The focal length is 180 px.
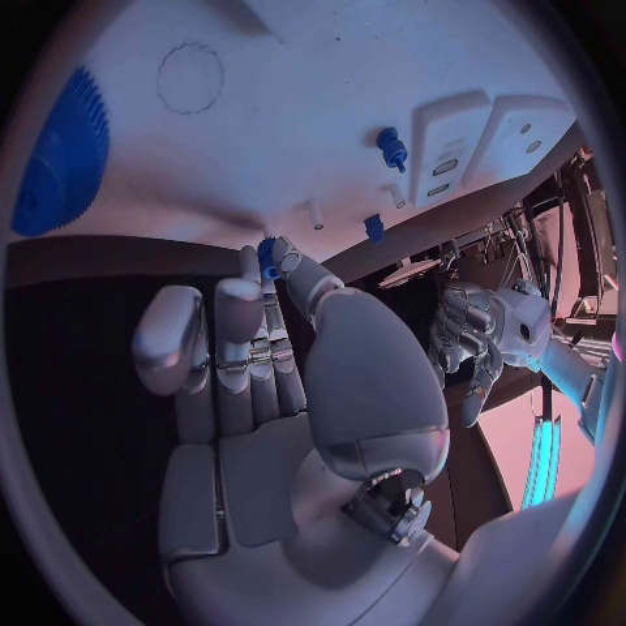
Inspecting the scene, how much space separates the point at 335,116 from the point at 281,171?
1.55 inches

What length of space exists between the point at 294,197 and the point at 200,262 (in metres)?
0.117

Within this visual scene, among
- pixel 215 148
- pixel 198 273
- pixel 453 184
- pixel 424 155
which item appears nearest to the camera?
pixel 215 148

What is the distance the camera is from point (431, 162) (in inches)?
3.67

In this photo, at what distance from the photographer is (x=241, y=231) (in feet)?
0.427

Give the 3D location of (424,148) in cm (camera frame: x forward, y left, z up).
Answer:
(7.9, -7.5, 8.5)

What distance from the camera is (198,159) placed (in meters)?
0.060

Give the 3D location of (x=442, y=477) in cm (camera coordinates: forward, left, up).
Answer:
(110.5, -129.6, -127.4)

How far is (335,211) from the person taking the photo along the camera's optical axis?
5.94 inches

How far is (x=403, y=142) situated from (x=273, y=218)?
10.5 cm

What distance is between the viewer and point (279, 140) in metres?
0.069

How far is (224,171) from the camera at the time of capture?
0.241ft

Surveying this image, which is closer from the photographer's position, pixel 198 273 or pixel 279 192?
pixel 279 192

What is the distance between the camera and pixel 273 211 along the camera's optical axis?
12.3 centimetres

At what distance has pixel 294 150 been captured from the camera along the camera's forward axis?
0.077 metres

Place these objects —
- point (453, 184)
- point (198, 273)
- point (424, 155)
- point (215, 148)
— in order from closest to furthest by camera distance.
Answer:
point (215, 148), point (424, 155), point (453, 184), point (198, 273)

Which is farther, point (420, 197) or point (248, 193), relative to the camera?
point (420, 197)

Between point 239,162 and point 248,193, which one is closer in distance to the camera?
point 239,162

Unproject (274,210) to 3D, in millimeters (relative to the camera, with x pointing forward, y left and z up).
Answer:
(122, 25, 61)

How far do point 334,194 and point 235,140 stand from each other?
8.5 cm

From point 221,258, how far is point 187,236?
0.232 ft

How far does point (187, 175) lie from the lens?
6.4cm

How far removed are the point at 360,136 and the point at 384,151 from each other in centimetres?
1.5
